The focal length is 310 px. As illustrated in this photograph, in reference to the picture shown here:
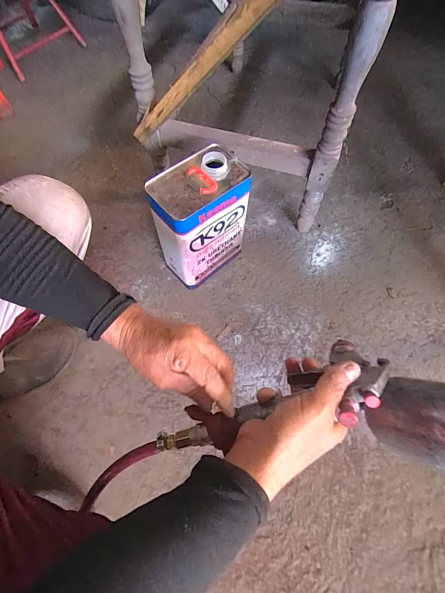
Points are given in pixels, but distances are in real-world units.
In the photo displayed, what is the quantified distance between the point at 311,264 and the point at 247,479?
1.795 ft

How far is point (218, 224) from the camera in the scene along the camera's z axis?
1.766 feet

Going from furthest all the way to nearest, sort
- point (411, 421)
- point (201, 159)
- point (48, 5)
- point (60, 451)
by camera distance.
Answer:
point (48, 5), point (60, 451), point (201, 159), point (411, 421)

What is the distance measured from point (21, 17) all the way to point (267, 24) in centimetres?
90.5

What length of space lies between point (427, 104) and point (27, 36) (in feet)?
4.925

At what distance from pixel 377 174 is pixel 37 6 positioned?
4.044ft

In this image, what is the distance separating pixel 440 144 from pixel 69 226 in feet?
3.673

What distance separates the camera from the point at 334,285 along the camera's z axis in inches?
27.38

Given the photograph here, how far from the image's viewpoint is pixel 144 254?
716 mm

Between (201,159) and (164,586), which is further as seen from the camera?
(201,159)

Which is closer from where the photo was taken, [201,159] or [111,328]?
[111,328]

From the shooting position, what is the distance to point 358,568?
1.662 ft

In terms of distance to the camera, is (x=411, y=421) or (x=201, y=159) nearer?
(x=411, y=421)

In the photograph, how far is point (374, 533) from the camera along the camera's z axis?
0.524 m

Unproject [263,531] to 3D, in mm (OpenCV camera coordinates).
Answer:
(65, 376, 518)

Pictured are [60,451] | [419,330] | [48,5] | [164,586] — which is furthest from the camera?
[48,5]

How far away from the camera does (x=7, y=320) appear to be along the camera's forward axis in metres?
0.377

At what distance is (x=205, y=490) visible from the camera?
0.247 metres

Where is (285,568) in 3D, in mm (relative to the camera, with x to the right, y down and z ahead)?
(96, 418, 502)

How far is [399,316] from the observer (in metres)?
0.675

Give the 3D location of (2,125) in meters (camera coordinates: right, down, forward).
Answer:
(-0.770, -0.597, 1.021)

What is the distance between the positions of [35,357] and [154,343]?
0.408 meters

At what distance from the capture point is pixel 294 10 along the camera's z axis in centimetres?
79.2
